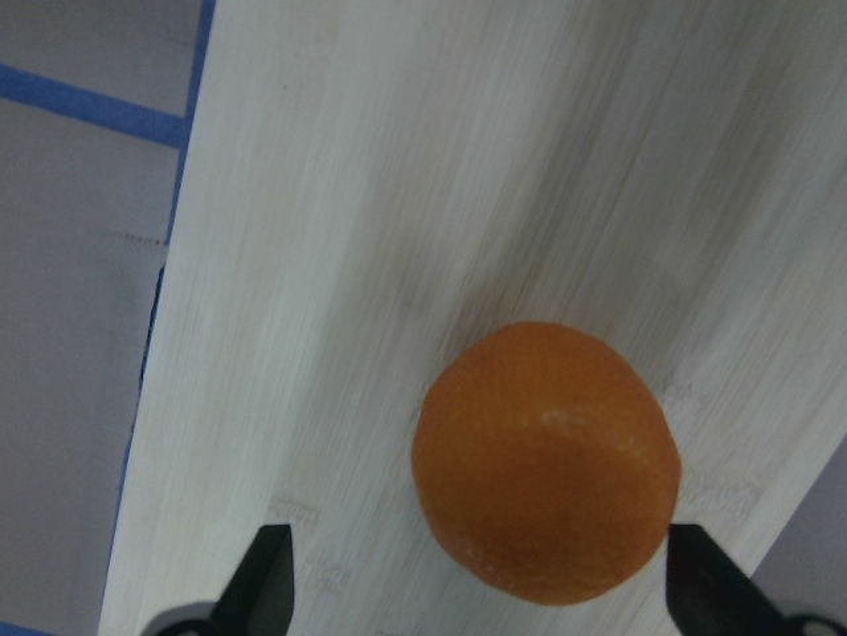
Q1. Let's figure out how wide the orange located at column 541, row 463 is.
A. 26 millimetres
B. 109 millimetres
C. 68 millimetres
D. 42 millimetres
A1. C.

